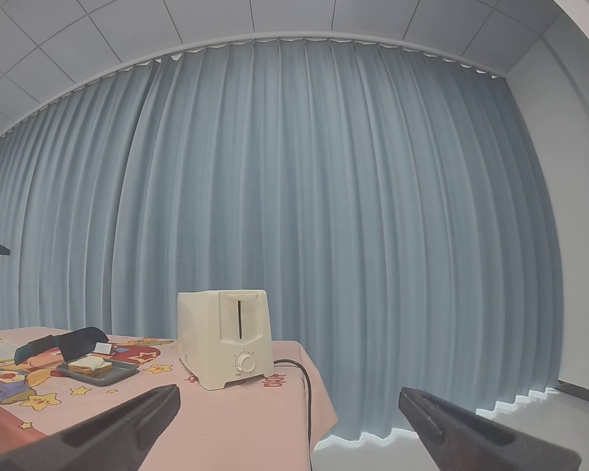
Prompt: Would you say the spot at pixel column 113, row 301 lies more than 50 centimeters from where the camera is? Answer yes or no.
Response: yes

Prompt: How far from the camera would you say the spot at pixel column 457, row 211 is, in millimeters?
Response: Depth: 1298 millimeters.

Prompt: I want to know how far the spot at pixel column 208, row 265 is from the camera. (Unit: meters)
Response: It's roughly 1.214 meters from the lens.

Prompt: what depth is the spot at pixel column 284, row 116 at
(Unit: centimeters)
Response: The camera is 146.0 centimeters from the spot at pixel column 284, row 116.

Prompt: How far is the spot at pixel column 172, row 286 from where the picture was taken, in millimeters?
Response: 1195 millimeters from the camera.

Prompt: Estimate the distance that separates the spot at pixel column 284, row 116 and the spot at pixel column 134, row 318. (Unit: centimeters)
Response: Close to 154.9 centimeters.

